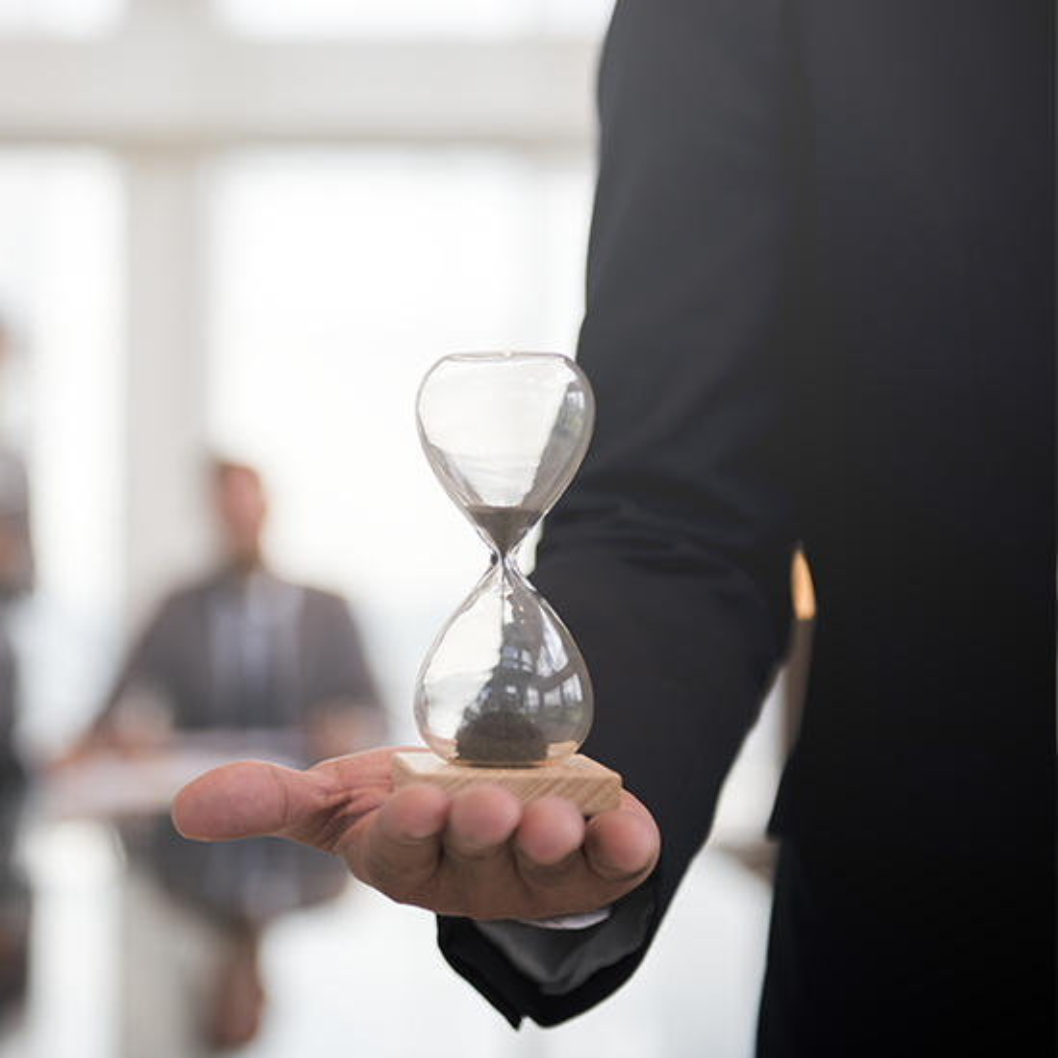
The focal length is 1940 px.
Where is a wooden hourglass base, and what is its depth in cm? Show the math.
Position in the image: (516, 780)
Edges: (391, 768), (620, 789)
Apparent size = √((620 - 391)² + (789 - 768)²) = 230 px
Physical size ≈ 7.6 cm
Depth = focal length × physical size / apparent size = 1940 × 7.6 / 230 = 64.1 cm
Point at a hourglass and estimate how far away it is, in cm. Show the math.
Position in the image: (504, 622)
Edges: (501, 352), (520, 799)
Apparent size = √((520 - 501)² + (799 - 352)²) = 447 px
Physical size ≈ 15.6 cm
Depth = focal length × physical size / apparent size = 1940 × 15.6 / 447 = 67.7 cm
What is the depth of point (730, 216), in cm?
80.3
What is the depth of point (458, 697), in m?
0.677
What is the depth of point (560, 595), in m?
0.744
